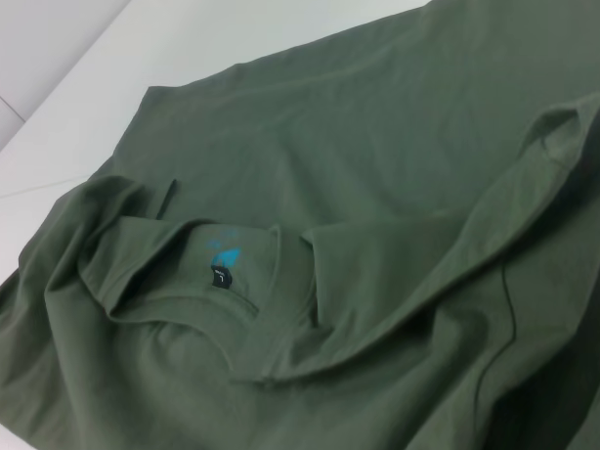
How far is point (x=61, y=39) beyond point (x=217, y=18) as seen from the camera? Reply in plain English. 9 inches more distance.
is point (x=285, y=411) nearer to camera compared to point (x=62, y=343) Yep
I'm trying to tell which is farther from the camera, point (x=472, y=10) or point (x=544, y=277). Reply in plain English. I'd go with point (x=472, y=10).
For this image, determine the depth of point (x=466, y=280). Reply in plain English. About 11 inches from the camera.
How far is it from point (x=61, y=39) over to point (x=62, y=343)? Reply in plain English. That's roughly 30 inches.
